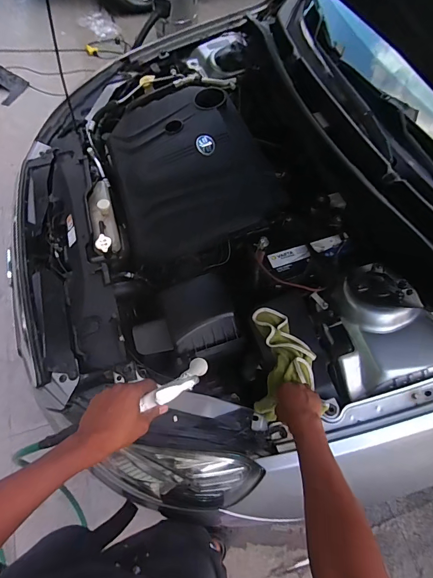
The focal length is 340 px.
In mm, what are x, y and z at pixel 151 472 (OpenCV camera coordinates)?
(-144, 409, 769)

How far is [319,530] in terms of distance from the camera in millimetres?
399

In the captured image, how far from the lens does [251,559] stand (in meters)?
1.153

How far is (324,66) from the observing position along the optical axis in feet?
3.489

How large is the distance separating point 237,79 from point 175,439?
117.7 cm

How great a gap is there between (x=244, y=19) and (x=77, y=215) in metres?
1.039

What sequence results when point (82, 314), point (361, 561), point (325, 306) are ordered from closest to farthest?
point (361, 561), point (325, 306), point (82, 314)

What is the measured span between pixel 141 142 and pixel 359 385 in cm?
92.5

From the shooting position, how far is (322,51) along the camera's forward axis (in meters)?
1.111

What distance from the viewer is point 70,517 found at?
3.554ft

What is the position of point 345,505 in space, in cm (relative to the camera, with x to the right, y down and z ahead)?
(15.2, 25.6, 40.8)

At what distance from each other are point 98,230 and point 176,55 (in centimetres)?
83.9

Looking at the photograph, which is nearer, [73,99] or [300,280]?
[300,280]

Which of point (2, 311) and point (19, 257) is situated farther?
point (2, 311)

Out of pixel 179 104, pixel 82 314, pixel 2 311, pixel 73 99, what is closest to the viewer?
pixel 82 314

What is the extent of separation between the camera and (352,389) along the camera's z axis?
0.728 m

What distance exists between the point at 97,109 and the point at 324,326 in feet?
3.678

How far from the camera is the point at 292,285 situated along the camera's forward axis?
849 mm

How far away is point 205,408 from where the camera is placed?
78.2 cm

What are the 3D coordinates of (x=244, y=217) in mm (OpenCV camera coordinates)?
(74, -190, 914)

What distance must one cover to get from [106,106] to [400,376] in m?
1.287

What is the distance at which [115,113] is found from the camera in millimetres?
1307

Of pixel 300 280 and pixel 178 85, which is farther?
pixel 178 85
